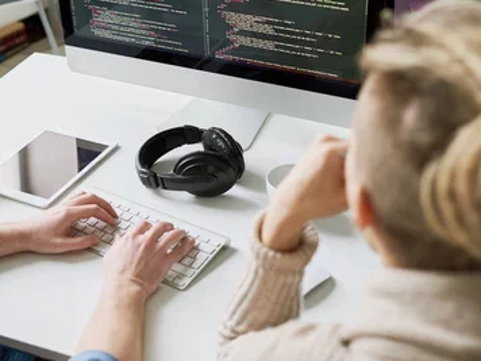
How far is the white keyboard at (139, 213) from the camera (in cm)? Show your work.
Opposite edges: (84, 191), (227, 245)
Physical size ≈ 23.2 cm
Size in pixels = √((227 - 84)² + (245 - 191)²) = 153 px
Focal length ≈ 780 px
Distance = focal length · physical size / size in pixels = 780 · 23.2 / 153 = 118.3 cm
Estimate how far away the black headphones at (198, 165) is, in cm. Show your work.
Opposite edges: (136, 156), (245, 164)
Physical size ≈ 17.7 cm
Size in pixels = √((245 - 136)² + (164 - 156)²) = 109 px
Distance = focal length · physical size / size in pixels = 780 · 17.7 / 109 = 126.7 cm
